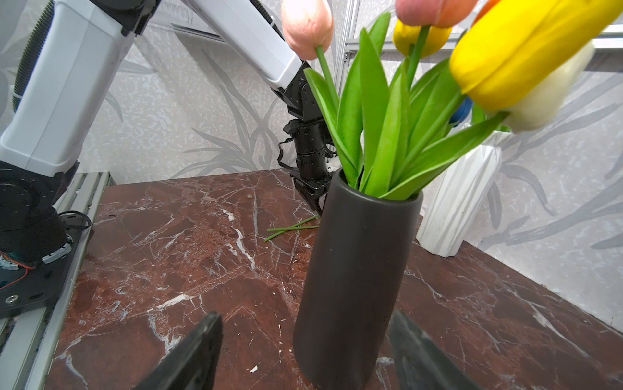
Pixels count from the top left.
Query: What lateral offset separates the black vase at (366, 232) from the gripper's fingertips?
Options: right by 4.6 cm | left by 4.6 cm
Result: right by 4.6 cm
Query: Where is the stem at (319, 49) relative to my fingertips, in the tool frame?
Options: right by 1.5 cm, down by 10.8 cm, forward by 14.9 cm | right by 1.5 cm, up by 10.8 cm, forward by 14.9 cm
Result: right by 1.5 cm, up by 10.8 cm, forward by 14.9 cm
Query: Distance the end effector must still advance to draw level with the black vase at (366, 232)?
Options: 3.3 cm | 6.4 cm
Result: 6.4 cm
